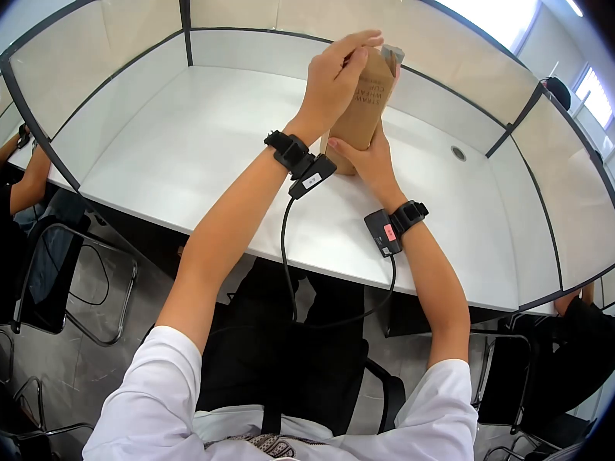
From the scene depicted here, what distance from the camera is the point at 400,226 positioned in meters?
0.340

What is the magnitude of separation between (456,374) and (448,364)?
2.1 centimetres

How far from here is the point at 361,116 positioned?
0.293 metres

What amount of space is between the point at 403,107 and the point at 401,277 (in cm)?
46.6

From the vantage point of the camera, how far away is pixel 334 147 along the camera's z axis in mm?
338

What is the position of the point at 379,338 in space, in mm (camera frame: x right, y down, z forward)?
(326, 482, 940)

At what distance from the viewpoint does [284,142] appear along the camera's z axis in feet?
0.834

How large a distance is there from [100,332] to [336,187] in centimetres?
113.3

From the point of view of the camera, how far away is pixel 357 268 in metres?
0.339

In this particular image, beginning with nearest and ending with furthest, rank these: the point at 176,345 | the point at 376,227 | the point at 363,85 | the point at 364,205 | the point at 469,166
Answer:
the point at 176,345, the point at 363,85, the point at 376,227, the point at 364,205, the point at 469,166

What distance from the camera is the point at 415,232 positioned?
0.338 metres

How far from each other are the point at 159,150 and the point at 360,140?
359 mm

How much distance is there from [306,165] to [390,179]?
146mm

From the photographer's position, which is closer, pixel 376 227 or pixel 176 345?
pixel 176 345

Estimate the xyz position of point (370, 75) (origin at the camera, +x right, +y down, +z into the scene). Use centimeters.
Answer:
(8.0, -18.7, 23.3)

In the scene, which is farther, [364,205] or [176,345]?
[364,205]

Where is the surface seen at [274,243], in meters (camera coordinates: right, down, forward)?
(-0.046, 0.018, 0.328)

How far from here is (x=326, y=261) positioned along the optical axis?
33.9 centimetres

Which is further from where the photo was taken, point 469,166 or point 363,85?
point 469,166

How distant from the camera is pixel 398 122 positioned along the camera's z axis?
1.920 ft

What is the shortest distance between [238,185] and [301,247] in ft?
0.428

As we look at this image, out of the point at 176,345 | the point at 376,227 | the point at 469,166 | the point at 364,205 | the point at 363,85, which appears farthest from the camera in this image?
the point at 469,166

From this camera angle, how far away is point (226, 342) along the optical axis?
0.408 meters
